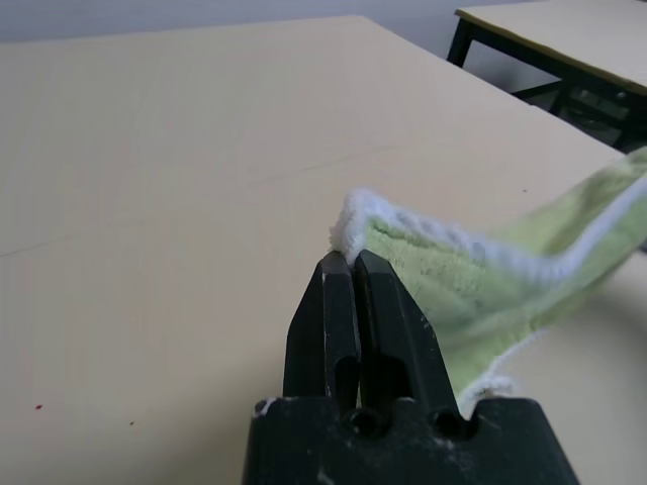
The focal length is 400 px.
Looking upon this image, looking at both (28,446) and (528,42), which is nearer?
(28,446)

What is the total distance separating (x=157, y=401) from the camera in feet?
1.008

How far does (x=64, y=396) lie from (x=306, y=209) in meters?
0.303

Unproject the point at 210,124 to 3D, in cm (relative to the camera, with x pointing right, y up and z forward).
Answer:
(-17.2, 18.3, 60.8)

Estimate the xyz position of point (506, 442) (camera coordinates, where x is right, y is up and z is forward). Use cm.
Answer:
(2.8, -3.0, 6.0)

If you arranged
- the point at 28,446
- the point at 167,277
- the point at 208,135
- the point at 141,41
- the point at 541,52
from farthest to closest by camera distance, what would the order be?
the point at 541,52 → the point at 141,41 → the point at 208,135 → the point at 167,277 → the point at 28,446

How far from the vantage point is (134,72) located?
2.327 ft

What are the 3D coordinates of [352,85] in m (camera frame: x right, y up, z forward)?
(0.055, 0.305, 0.759)

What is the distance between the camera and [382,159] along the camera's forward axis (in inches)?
23.08

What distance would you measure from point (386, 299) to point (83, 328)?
1.113ft

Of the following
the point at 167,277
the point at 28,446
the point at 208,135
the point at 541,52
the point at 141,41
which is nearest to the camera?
the point at 28,446

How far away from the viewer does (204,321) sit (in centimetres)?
36.2

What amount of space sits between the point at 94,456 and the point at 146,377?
62 mm

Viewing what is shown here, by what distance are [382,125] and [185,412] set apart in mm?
523

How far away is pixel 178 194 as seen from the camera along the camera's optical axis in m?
0.485

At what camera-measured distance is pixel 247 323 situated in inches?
14.39

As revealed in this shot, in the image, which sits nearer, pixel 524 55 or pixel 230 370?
pixel 230 370

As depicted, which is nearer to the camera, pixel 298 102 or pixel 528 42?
pixel 298 102

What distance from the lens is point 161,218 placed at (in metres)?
0.452

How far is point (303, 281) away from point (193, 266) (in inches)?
4.47

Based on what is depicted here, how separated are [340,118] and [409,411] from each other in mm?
643

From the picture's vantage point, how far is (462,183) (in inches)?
22.21

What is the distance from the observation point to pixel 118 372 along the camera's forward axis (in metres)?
0.320
